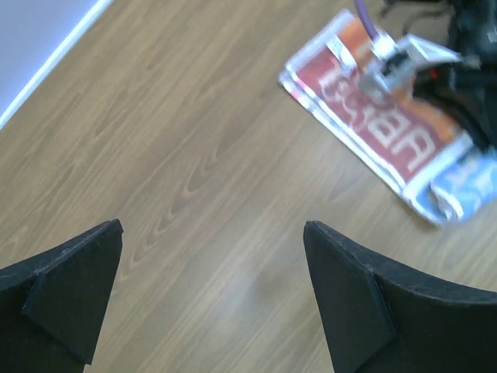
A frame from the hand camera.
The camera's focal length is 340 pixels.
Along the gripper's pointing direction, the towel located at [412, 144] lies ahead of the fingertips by 19.8 centimeters.
